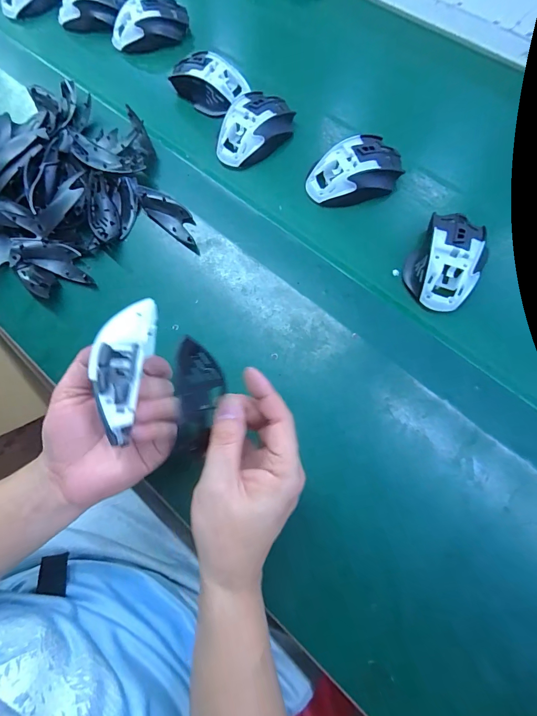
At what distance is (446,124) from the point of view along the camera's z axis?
2.138 feet

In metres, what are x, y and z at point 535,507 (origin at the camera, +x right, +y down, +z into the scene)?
(0.241, 0.135, 0.309)

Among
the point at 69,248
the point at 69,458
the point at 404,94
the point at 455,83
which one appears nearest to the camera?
the point at 69,458

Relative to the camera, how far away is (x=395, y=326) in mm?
363

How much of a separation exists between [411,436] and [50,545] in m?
0.409

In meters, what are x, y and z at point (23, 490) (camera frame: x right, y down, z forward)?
(-0.197, 0.107, 0.274)

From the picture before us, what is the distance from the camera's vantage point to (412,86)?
2.063ft

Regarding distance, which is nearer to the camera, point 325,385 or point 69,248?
point 325,385

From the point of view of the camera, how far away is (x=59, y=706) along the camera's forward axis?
24.2 cm

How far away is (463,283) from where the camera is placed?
0.359 metres

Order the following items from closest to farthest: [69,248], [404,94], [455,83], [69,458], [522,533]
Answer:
[69,458], [522,533], [69,248], [455,83], [404,94]

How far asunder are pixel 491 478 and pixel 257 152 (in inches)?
17.58

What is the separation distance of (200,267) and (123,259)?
9.5cm

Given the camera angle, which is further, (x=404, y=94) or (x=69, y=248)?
(x=404, y=94)

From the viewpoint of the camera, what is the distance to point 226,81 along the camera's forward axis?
45.9cm

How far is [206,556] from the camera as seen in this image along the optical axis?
0.746 feet

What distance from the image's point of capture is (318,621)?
0.971ft

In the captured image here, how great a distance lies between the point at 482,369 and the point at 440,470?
11.4 cm

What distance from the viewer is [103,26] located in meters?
0.523

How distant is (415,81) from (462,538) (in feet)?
2.416

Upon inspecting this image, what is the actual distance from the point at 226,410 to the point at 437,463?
0.212m

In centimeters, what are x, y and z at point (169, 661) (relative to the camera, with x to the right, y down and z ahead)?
(-8.8, 27.1, 30.5)

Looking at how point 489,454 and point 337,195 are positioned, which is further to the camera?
point 337,195
